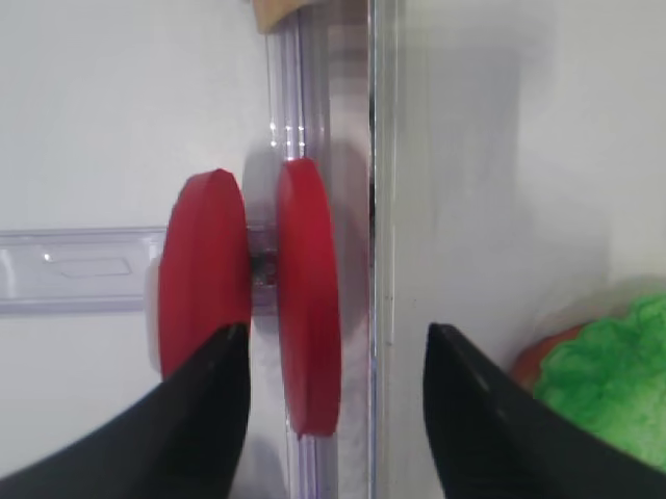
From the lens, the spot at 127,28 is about 19 centimeters away.
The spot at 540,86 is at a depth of 19 centimeters.
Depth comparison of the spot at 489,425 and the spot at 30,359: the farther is the spot at 30,359.
